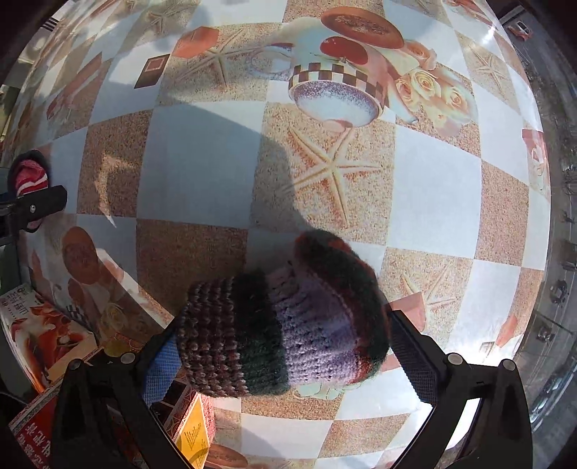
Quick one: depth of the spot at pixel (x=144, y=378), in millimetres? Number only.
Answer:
55
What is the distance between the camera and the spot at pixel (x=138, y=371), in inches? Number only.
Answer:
2.2
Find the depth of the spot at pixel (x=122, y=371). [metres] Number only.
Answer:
0.053
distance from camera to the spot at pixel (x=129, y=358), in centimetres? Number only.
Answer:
6.3
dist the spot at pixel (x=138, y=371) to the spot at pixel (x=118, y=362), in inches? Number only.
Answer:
0.4
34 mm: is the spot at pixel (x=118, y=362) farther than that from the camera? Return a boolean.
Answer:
True
